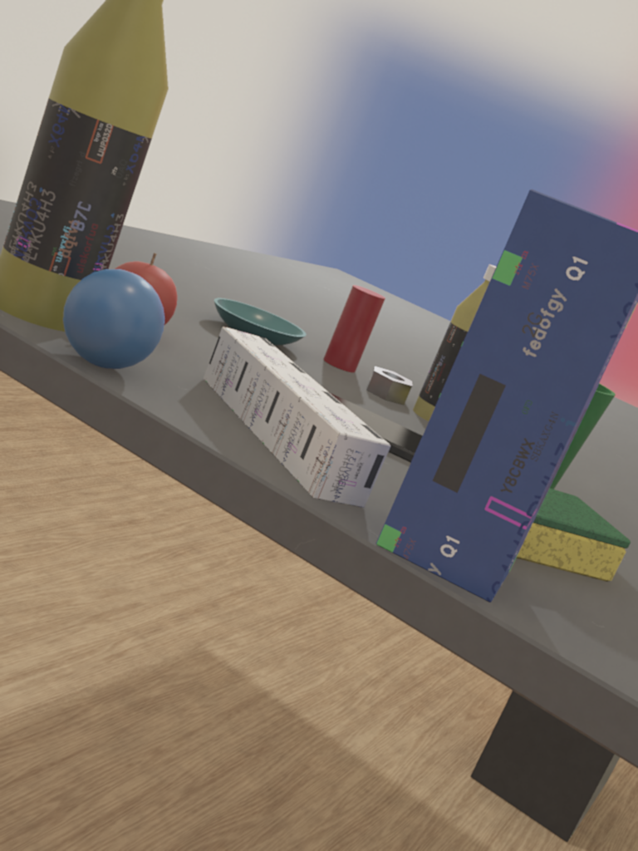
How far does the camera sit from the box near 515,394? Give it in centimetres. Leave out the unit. 51.9
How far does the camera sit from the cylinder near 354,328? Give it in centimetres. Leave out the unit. 97.8
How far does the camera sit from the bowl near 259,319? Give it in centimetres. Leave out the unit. 101.4
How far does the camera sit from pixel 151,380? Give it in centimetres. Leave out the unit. 69.4
